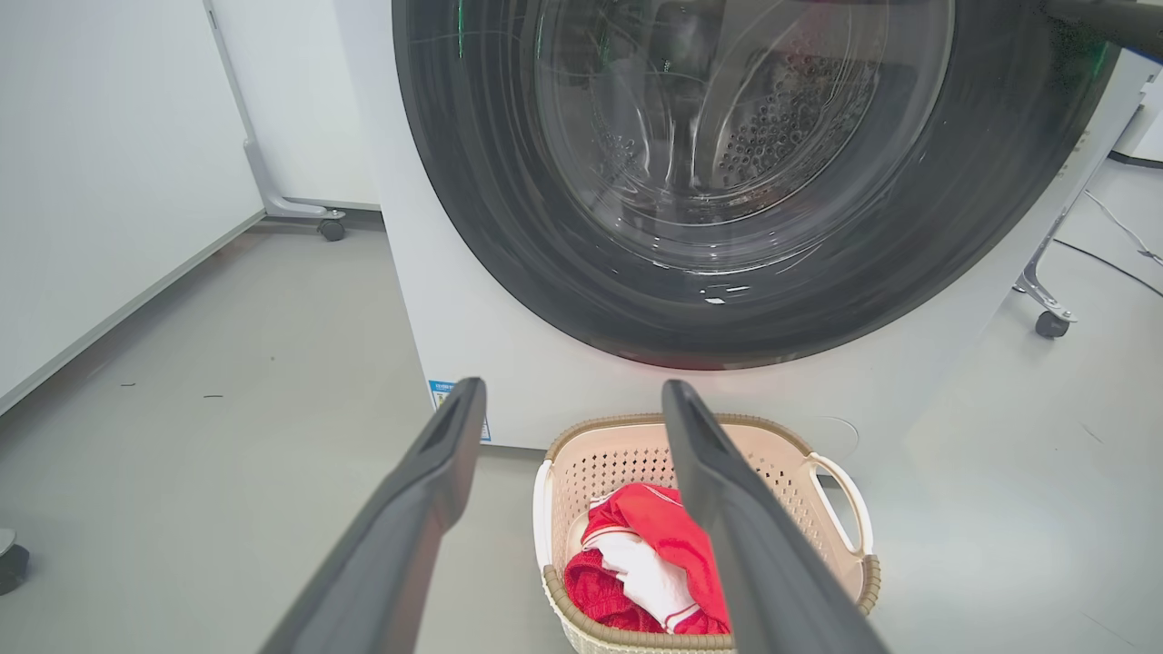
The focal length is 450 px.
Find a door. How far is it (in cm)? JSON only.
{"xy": [544, 227], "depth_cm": 37.4}
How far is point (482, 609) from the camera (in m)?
0.46
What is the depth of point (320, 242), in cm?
112.0
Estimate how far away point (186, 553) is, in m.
0.49
